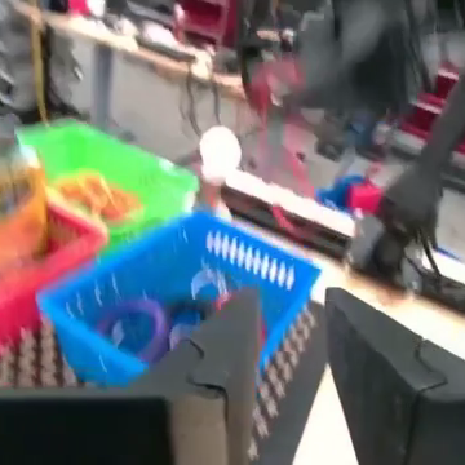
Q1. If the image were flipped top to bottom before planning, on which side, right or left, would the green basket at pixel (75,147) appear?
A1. left

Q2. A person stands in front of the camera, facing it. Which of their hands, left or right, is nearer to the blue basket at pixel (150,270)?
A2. right

